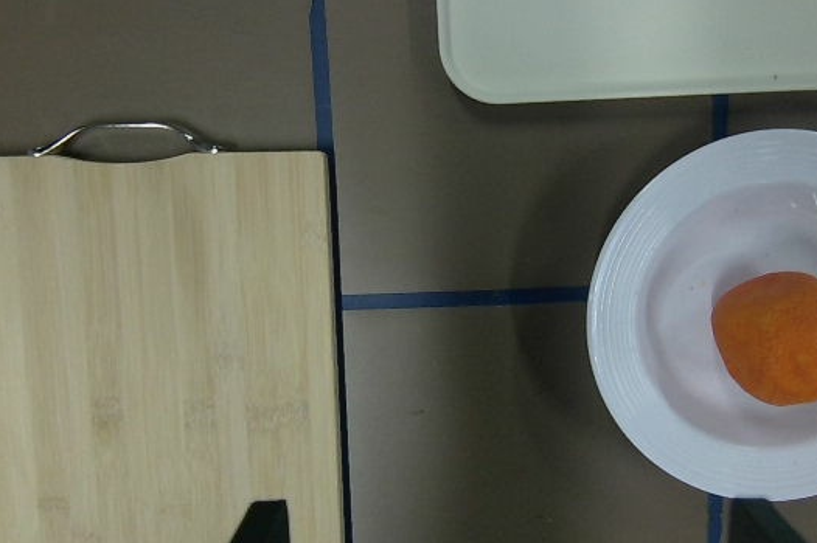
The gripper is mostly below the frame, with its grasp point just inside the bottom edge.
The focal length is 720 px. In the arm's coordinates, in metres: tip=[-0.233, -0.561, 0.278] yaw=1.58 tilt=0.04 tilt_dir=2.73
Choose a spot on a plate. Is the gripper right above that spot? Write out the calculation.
Plate: at (761, 202)
Where the gripper would land: (463, 314)
Offset right in the picture ≈ 0.180 m
Offset up in the picture ≈ 0.066 m
Picture right, in the arm's axes = (cos(yaw), sin(yaw)) = (cos(1.58), sin(1.58)) = (-0.009, 1.000)
Picture up, in the arm's axes = (-sin(yaw), cos(yaw)) = (-1.000, -0.009)
Move = offset right · picture right + offset up · picture up = 0.180 · (-0.009, 1.000) + 0.066 · (-1.000, -0.009) = (-0.068, 0.179) m
Goal = tip + move = (-0.233, -0.561) + (-0.068, 0.179) = (-0.301, -0.382) m
Distance to move = √((-0.068)² + 0.179²) = 0.191 m
Lined up (within 0.02 m)? 0.191 ≥ 0.02, so no
